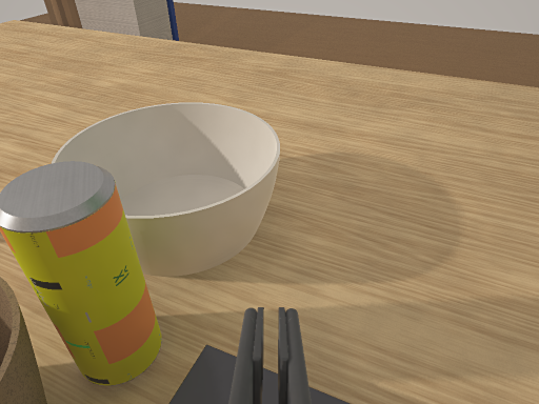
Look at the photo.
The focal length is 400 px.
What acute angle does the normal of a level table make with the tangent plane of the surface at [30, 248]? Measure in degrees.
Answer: 0
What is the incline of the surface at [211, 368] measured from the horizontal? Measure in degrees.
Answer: 0
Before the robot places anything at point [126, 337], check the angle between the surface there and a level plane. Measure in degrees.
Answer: 90
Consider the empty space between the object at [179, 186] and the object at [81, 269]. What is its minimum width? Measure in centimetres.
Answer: 2.0
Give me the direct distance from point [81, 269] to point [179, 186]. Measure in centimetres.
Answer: 23.1
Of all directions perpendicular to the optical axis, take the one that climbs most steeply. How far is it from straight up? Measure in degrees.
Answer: 37
